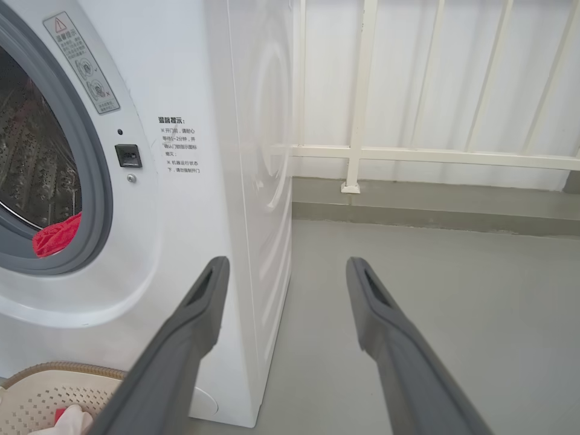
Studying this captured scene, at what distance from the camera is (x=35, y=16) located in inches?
9.46

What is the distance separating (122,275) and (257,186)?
20.7 centimetres

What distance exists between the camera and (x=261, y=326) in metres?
0.468

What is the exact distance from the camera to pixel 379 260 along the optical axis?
0.970 meters

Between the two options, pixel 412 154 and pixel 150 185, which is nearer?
pixel 150 185

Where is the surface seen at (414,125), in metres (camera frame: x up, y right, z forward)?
(0.350, 0.476, 1.184)

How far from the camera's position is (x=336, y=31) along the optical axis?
110.9cm

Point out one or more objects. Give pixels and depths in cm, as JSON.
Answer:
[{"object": "white railing", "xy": [435, 154], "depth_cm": 117.3}]

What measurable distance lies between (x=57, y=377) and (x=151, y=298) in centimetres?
28.4

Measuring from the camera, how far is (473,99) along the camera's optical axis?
3.683 ft

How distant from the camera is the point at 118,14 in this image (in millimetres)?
216

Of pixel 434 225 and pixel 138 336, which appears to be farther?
pixel 434 225

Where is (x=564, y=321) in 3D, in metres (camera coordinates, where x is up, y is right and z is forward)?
(-0.261, 0.691, 0.722)

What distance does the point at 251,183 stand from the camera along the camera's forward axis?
35.5 cm

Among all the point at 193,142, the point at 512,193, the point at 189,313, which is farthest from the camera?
the point at 512,193

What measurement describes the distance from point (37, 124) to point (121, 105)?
0.579m

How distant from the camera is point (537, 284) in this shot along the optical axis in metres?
0.855

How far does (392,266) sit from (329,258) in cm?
19.9
